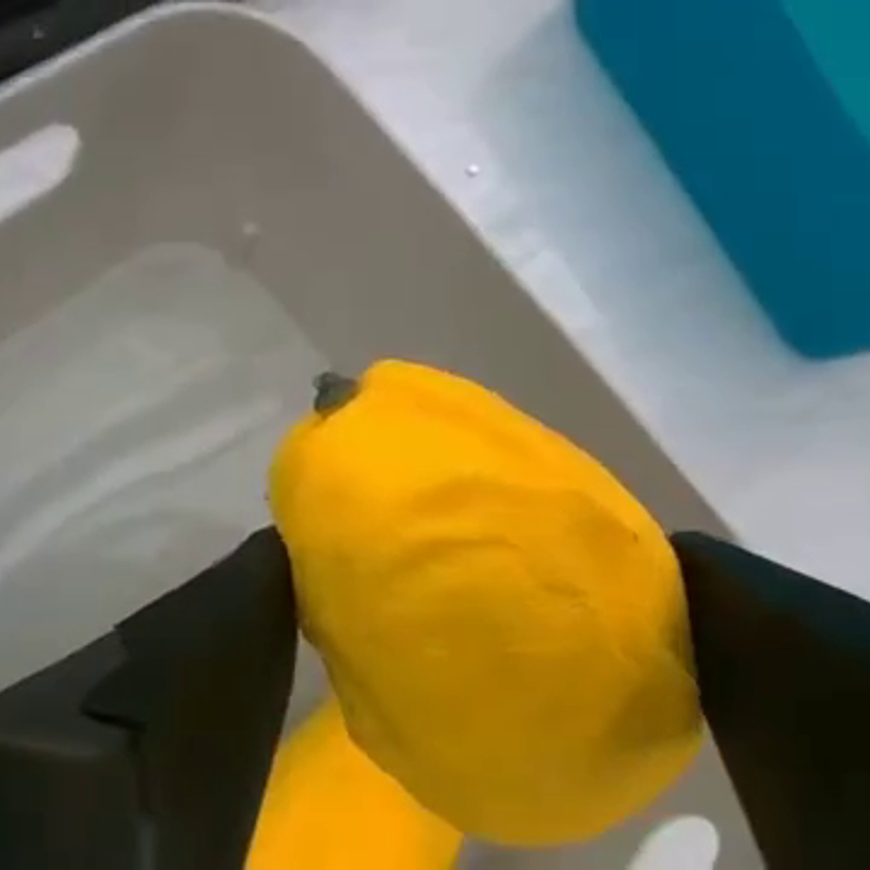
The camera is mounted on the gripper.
### Compared to 3 cm, is the yellow lemon wider?
Yes

